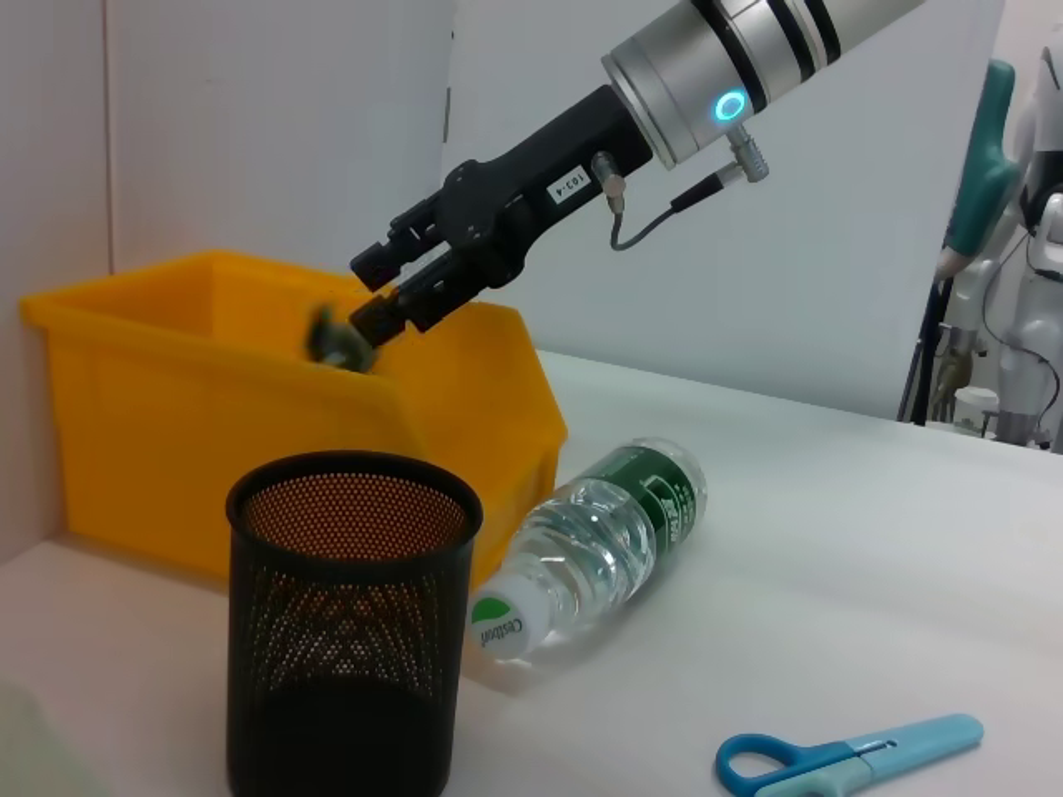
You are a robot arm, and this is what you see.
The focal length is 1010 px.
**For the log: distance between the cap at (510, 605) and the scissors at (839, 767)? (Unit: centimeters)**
About 14 cm

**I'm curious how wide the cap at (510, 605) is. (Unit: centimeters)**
About 3 cm

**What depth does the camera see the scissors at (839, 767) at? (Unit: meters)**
About 0.38 m

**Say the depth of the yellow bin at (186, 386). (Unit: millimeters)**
About 435 mm

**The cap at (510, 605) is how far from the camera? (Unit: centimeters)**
About 40 cm

